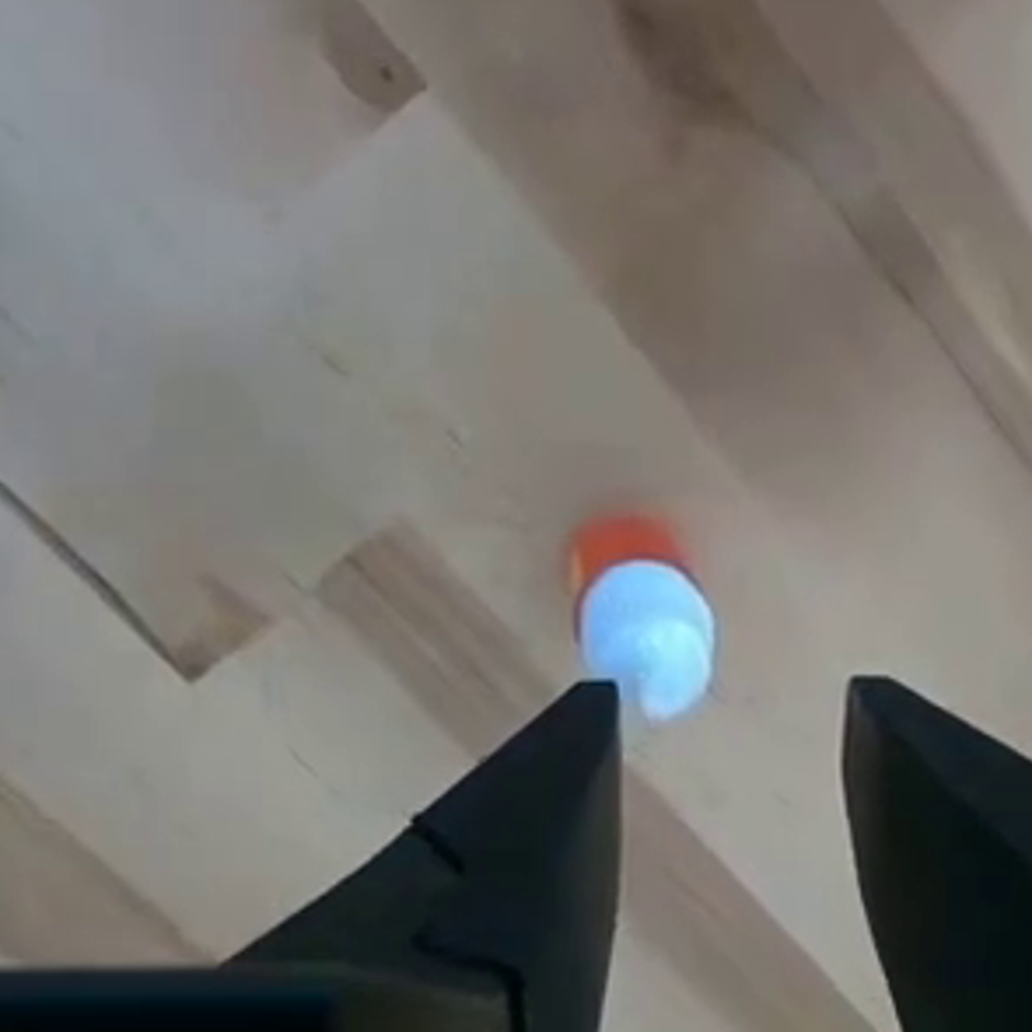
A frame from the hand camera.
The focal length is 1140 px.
The real-world width of the small orange white-capped bottle at (638, 624) is close to 1.9 cm.
From the lens, the small orange white-capped bottle at (638, 624) is about 15.3 cm away.
